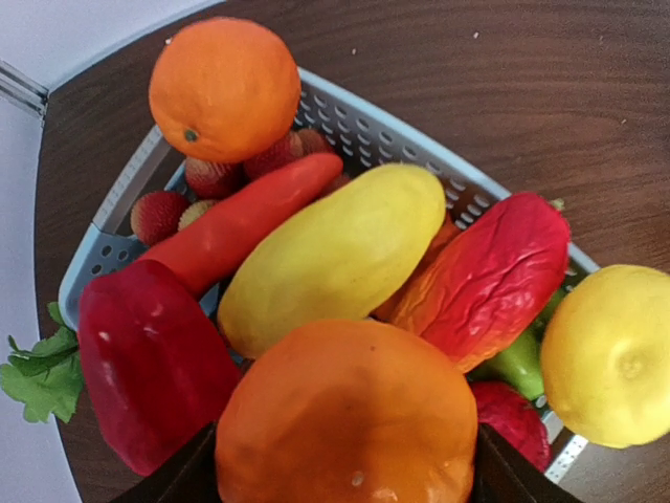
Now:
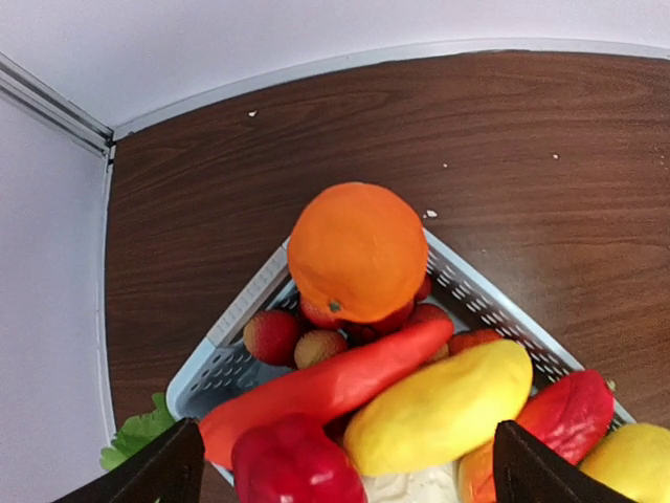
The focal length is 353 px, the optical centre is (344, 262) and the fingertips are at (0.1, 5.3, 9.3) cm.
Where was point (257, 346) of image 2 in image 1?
[140, 225]
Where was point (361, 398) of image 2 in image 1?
[235, 249]
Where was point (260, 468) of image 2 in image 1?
[92, 315]
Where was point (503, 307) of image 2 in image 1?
[409, 140]
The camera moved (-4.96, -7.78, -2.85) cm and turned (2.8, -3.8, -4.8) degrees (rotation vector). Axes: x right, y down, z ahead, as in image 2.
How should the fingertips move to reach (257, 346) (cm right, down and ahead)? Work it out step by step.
Same point in image 1: (140, 225)
Lens distortion: too large to triangulate
Depth by eye ≈ 22.4 cm
Right of the camera ≈ -5.8 cm
Down from the camera ≈ 5.6 cm
Offset = (right, down, depth) − fingertips = (-5.8, 5.6, 22.4) − (0.1, 5.3, 9.3) = (-5.9, 0.3, 13.1) cm
Between the fingers? no
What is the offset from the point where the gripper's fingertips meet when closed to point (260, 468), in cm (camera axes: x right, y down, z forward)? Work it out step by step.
Same point in image 1: (92, 315)
Lens distortion: too large to triangulate
Depth by eye ≈ 13.8 cm
Right of the camera ≈ -3.8 cm
Down from the camera ≈ 9.4 cm
Offset = (right, down, depth) − fingertips = (-3.8, 9.4, 13.8) − (0.1, 5.3, 9.3) = (-3.9, 4.1, 4.5) cm
Between the fingers? no
